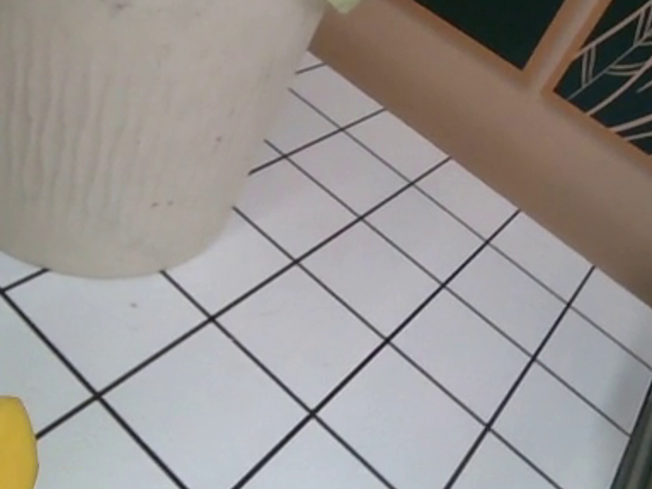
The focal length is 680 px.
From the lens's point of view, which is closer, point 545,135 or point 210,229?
point 210,229

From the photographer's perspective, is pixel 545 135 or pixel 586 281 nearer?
pixel 586 281

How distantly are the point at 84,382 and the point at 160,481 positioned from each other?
3.11 inches

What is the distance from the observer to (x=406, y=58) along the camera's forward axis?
0.832m

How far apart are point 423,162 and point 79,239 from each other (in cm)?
41.1

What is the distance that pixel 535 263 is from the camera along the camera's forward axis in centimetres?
68.9

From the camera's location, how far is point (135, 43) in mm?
342

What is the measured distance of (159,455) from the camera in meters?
0.416

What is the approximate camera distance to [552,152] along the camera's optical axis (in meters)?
0.774

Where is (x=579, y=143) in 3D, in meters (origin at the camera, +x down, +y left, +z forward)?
(-0.115, -0.290, 0.751)

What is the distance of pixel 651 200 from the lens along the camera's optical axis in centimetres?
73.1

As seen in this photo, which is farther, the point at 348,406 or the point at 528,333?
the point at 528,333

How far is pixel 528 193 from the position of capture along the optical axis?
0.810 m

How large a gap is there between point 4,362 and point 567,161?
2.006 ft

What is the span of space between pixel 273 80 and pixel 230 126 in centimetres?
4.0

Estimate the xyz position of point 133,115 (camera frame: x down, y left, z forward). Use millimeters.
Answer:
(-73, 108, 379)

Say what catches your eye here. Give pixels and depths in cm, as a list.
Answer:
- bin (104, 101): 36.9 cm

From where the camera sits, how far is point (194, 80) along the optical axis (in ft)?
1.218
